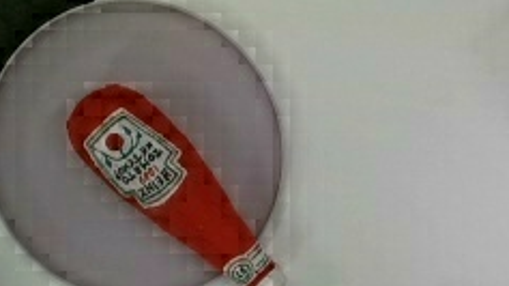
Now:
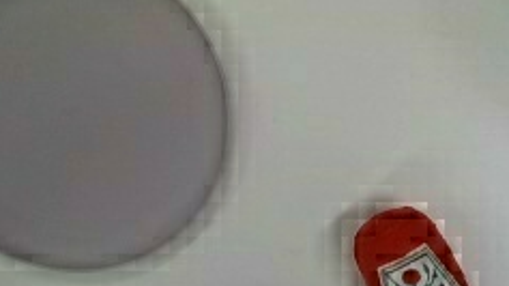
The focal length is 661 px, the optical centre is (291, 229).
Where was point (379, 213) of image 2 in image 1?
hidden
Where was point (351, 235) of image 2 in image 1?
hidden
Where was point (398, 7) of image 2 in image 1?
out of view
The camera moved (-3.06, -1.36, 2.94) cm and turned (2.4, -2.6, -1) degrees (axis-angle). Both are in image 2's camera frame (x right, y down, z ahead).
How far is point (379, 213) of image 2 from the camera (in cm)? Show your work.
Match in image 1: hidden, so can't triangulate
Estimated depth: about 53.2 cm
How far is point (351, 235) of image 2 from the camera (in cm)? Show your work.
Match in image 1: hidden, so can't triangulate
Estimated depth: about 53.4 cm
